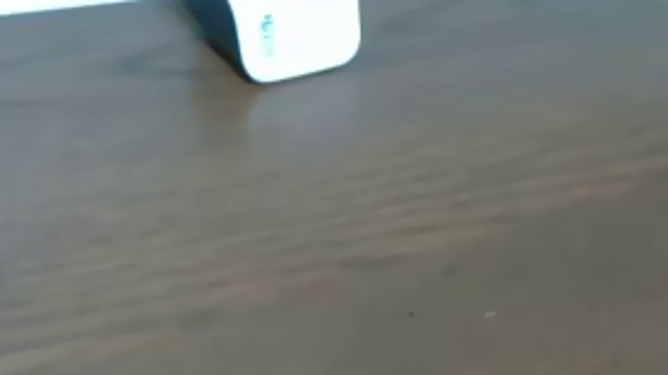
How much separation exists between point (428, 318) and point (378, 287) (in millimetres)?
32

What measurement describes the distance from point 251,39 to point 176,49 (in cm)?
8.0

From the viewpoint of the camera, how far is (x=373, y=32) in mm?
616

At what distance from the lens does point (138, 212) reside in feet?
1.412

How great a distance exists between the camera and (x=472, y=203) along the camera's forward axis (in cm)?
44.3

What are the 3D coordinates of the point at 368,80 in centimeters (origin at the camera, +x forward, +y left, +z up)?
(55.5, -2.7, 7.4)

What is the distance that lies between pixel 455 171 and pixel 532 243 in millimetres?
75

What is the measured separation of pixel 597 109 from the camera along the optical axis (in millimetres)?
533

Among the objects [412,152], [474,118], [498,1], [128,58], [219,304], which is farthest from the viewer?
[498,1]

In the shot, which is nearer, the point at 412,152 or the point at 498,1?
the point at 412,152

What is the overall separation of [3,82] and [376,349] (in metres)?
0.314

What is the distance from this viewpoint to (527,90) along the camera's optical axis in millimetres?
552

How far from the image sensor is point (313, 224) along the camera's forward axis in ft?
1.392

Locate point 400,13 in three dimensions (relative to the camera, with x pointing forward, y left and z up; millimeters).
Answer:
(647, -56, 141)

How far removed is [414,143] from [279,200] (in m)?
0.099

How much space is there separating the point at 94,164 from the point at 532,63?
31.5cm

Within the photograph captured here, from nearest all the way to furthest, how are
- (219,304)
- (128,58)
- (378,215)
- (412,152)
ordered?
(219,304) → (378,215) → (412,152) → (128,58)

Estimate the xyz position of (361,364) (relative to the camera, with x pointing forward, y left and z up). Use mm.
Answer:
(345, -13, -78)

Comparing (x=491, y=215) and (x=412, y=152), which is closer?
(x=491, y=215)

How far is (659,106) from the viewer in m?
0.540

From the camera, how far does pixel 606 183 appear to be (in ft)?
1.514

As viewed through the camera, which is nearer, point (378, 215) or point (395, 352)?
point (395, 352)

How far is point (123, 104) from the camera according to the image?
516 mm
